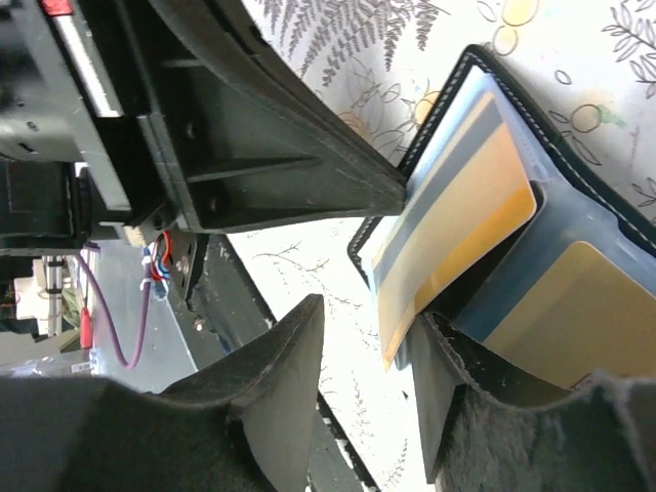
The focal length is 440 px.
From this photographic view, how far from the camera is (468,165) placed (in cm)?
12.9

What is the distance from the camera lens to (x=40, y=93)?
0.515 ft

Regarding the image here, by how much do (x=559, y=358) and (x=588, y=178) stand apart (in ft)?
0.162

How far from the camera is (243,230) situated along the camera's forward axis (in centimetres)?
17.7

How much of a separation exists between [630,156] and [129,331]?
1.930 ft

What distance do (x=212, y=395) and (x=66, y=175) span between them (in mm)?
360

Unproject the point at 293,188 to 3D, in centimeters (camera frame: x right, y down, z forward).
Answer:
(-1.3, -2.2, 17.3)

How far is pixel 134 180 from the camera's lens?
16.1cm

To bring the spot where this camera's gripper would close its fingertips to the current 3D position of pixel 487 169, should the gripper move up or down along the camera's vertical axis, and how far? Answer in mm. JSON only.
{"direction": "up", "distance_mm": 41}

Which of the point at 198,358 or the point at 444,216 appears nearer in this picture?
the point at 444,216

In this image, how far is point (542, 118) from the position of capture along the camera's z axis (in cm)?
12.4

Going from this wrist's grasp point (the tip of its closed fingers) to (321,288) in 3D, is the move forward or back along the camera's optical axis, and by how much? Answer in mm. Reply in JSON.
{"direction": "forward", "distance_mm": 83}

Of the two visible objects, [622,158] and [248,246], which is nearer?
[622,158]

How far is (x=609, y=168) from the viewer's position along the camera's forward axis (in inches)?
4.51

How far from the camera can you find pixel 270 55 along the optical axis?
0.534 feet

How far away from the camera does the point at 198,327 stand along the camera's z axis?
14.44 inches

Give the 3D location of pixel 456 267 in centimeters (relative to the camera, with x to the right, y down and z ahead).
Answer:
(3.5, 0.6, 11.8)

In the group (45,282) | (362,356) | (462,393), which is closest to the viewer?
(462,393)

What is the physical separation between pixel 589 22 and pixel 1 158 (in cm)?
21.8

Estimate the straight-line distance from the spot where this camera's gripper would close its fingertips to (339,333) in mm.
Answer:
76

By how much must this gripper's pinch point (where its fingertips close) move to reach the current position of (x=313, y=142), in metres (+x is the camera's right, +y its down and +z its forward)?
(-0.018, -0.057, 0.010)

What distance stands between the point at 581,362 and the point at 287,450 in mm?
70

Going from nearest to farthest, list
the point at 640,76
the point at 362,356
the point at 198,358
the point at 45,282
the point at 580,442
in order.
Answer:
1. the point at 580,442
2. the point at 640,76
3. the point at 362,356
4. the point at 198,358
5. the point at 45,282

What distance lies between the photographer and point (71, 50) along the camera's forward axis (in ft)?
0.443

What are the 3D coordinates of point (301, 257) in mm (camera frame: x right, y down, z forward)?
(-14, 6, 245)

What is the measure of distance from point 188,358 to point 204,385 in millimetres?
352

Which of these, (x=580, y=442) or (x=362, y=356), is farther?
(x=362, y=356)
